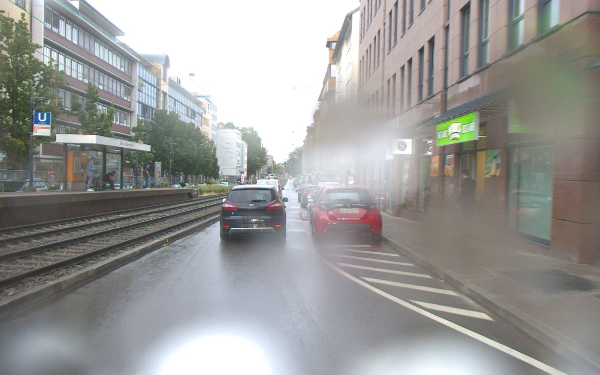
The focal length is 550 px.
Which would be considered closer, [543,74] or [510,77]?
[543,74]

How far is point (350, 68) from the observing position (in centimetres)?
4948

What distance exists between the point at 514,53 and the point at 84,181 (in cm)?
2459

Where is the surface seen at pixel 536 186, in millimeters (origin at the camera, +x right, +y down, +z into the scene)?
(5108, -18, 12021)

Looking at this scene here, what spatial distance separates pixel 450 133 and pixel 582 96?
5395 mm

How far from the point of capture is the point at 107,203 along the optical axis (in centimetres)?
3025

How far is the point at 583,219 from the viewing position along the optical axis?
908cm

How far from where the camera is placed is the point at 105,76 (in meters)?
63.1

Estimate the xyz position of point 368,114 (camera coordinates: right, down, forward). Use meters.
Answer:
(4.44, -4.57, 36.16)

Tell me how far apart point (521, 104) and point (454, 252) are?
321 cm

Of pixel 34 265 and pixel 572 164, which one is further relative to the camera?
pixel 34 265

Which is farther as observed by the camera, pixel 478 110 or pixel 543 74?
pixel 478 110

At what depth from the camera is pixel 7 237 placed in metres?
16.7

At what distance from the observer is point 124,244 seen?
14248mm

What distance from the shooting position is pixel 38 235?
15973 millimetres

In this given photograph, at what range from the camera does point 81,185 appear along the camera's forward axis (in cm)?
2991

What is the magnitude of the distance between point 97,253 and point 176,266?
113 inches

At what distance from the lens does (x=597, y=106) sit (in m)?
9.06

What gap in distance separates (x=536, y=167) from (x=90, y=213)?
872 inches

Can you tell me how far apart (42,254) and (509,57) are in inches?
455

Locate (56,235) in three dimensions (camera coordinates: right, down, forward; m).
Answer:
(-7.63, 1.42, 17.32)

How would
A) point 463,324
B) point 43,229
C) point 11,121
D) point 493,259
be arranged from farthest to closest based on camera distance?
point 11,121 → point 43,229 → point 493,259 → point 463,324

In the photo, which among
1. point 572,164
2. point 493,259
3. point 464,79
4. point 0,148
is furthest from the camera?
point 0,148
